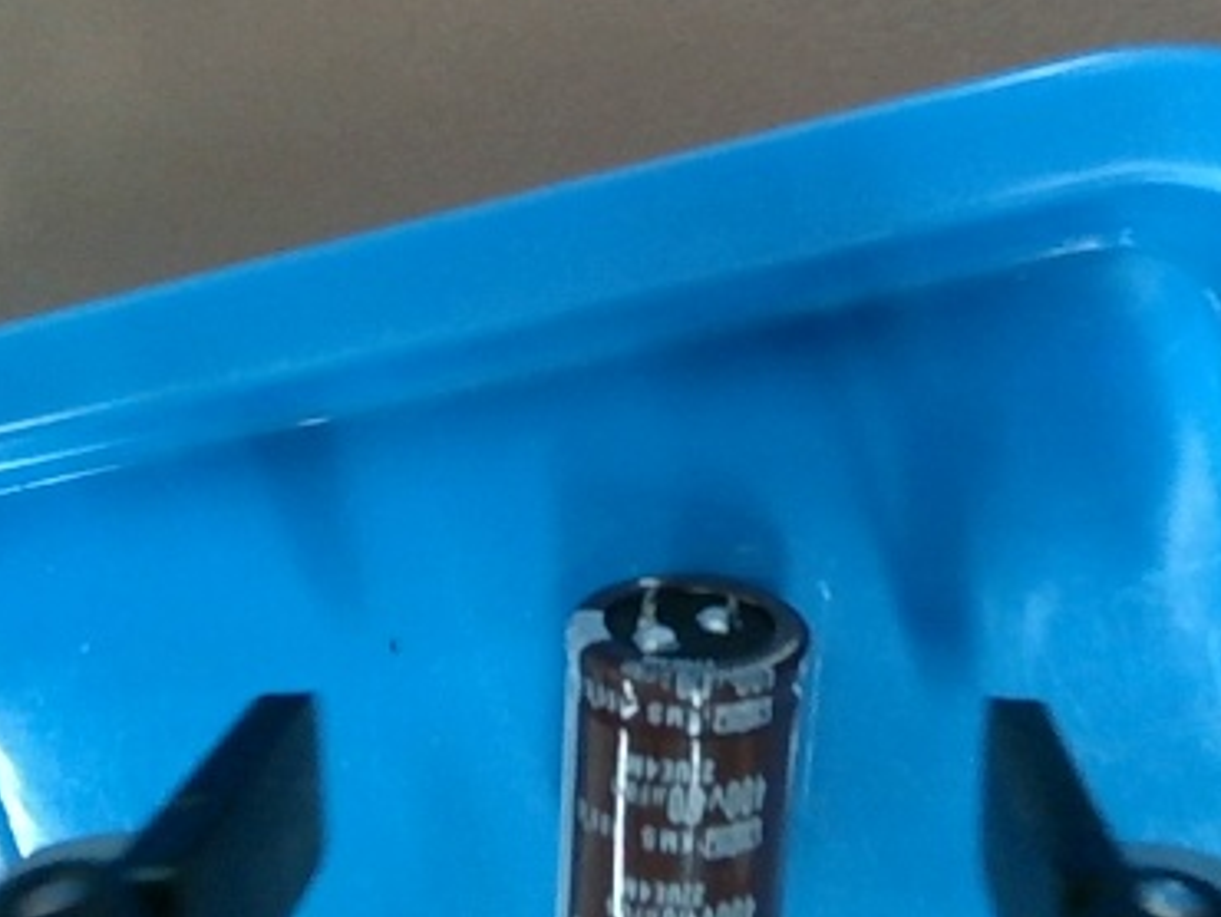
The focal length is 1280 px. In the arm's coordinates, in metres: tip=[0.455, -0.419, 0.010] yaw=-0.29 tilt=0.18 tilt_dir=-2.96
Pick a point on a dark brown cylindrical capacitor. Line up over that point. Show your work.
Dark brown cylindrical capacitor: at (688, 664)
Spot straight below the gripper: (649, 784)
Error right in the image ≈ 0.007 m
Error up in the image ≈ 0.022 m
Image right, in the arm's axes = (cos(yaw), sin(yaw)) = (cos(-0.29), sin(-0.29)) = (0.958, -0.286)
Image up, in the arm's axes = (-sin(yaw), cos(yaw)) = (0.286, 0.958)
Move = error right × image right + error up × image up = 0.007 × (0.958, -0.286) + 0.022 × (0.286, 0.958) = (0.013, 0.019) m
New position = tip + move = (0.455, -0.419) + (0.013, 0.019) = (0.468, -0.400) m
Length of the move = √(0.013² + 0.019²) = 0.023 m
Already lined up (within 0.02 m)? 0.023 ≥ 0.02, so no
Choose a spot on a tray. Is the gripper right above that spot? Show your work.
Tray: at (1103, 377)
Spot straight below the gripper: (649, 784)
Error right in the image ≈ 0.057 m
Error up in the image ≈ 0.051 m
Image right, in the arm's axes = (cos(yaw), sin(yaw)) = (cos(-0.29), sin(-0.29)) = (0.958, -0.286)
Image up, in the arm's axes = (-sin(yaw), cos(yaw)) = (0.286, 0.958)
Move = error right × image right + error up × image up = 0.057 × (0.958, -0.286) + 0.051 × (0.286, 0.958) = (0.069, 0.033) m
New position = tip + move = (0.455, -0.419) + (0.069, 0.033) = (0.524, -0.386) m
Length of the move = √(0.069² + 0.033²) = 0.076 m
Lined up (within 0.02 m)? 0.076 ≥ 0.02, so no
